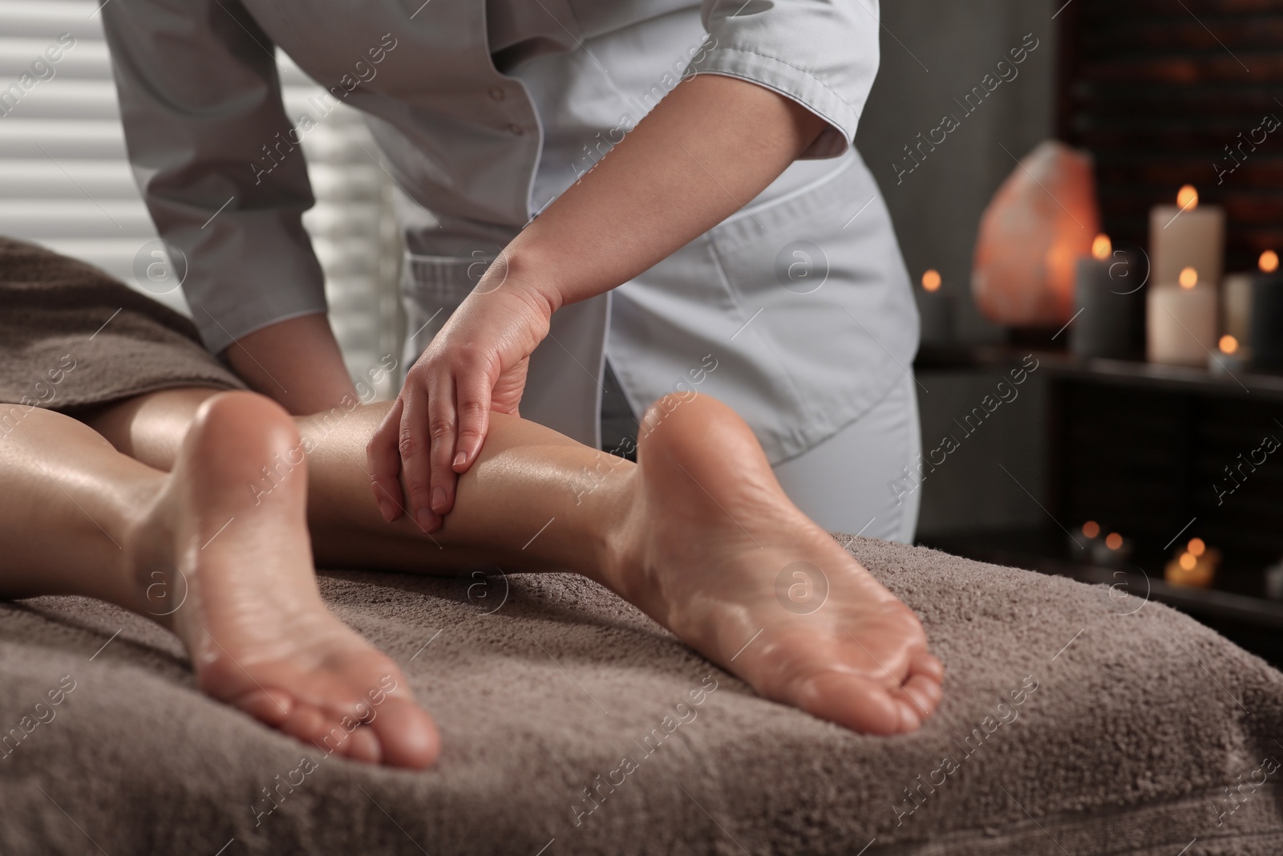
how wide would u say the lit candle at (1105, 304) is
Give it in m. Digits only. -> 0.06
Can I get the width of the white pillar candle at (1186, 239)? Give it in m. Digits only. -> 0.07
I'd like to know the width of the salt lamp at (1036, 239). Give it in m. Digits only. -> 0.12
